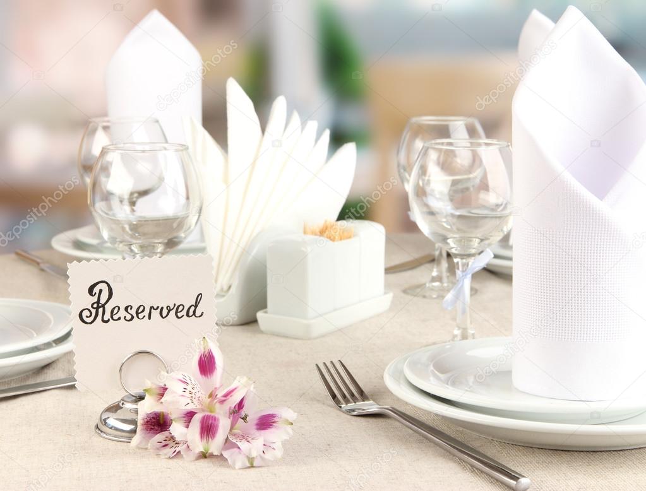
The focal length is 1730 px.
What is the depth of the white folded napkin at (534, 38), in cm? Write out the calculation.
Endpoints: (546, 16), (519, 60)
Real size ≈ 4.6 cm
Apparent size = √((546 − 519)² + (60 − 16)²) = 52 px
Distance from the camera = focal length × real size / apparent size = 1730 × 4.6 / 52 = 153.0 cm
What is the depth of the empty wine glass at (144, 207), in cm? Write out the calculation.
Endpoints: (143, 143), (143, 258)
Real size ≈ 8.0 cm
Apparent size = 258 − 143 = 115 px
Distance from the camera = focal length × real size / apparent size = 1730 × 8.0 / 115 = 120.3 cm
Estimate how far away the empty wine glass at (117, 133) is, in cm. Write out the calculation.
Endpoints: (78, 167), (159, 121)
Real size ≈ 8.1 cm
Apparent size = √((159 − 78)² + (167 − 121)²) = 93 px
Distance from the camera = focal length × real size / apparent size = 1730 × 8.1 / 93 = 150.7 cm
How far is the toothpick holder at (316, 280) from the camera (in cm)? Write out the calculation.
Endpoints: (266, 294), (392, 294)
Real size ≈ 9.8 cm
Apparent size = 392 − 266 = 126 px
Distance from the camera = focal length × real size / apparent size = 1730 × 9.8 / 126 = 134.6 cm
